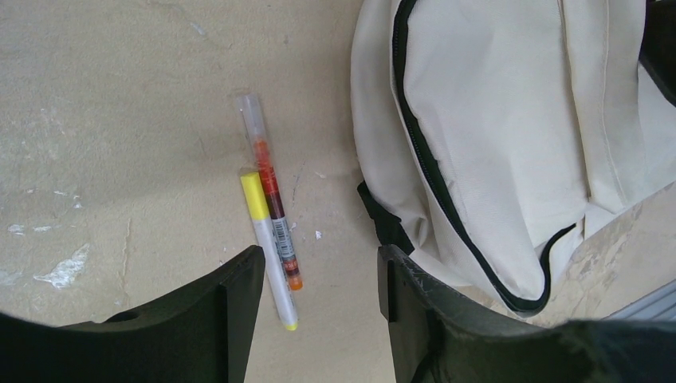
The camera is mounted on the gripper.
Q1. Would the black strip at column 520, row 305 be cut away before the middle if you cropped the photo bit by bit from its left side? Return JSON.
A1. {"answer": "no"}

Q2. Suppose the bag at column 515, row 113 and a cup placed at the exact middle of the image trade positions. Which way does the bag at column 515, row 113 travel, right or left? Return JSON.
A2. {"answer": "left"}

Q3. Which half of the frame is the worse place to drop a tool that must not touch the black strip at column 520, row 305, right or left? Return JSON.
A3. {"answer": "right"}

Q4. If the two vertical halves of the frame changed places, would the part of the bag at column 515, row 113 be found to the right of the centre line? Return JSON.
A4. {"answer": "no"}

